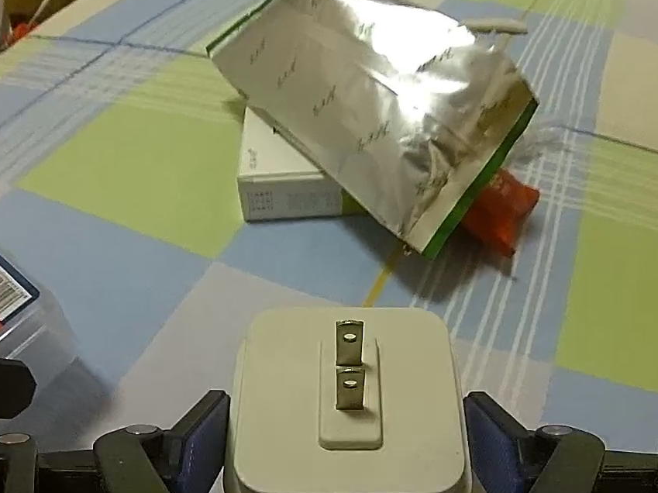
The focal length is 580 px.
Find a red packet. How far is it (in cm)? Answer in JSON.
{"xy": [501, 209], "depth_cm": 23.9}
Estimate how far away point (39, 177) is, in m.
0.300
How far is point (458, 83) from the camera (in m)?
0.214
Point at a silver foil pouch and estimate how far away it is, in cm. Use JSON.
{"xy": [373, 108], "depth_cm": 22.2}
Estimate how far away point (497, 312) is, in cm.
22.7
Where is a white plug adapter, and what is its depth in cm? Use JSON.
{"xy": [346, 411], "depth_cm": 12.3}
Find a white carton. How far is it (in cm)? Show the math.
Pixel: (280, 182)
Opposite edges: (246, 220), (304, 156)
Size in the image = √((304 − 246)² + (220 − 156)²) = 86 px
Actual size ≈ 4.0 cm
Depth = focal length × actual size ÷ size in the image = 580 × 4.0 ÷ 86 = 27.0 cm
